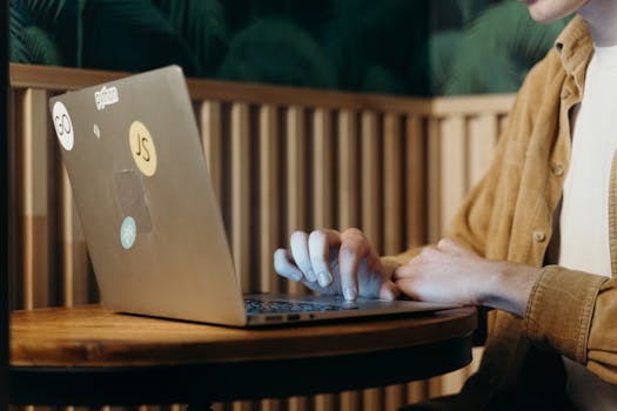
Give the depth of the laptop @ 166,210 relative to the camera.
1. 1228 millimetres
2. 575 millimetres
1
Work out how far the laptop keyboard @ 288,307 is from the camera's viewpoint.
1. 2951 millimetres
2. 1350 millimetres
2
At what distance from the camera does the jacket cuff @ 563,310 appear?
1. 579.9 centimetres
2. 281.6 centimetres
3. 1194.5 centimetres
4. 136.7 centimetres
4
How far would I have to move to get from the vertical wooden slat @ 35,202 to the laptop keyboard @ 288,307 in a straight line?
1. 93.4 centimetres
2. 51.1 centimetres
2
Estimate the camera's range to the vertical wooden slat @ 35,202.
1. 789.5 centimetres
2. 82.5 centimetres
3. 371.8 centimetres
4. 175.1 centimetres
4
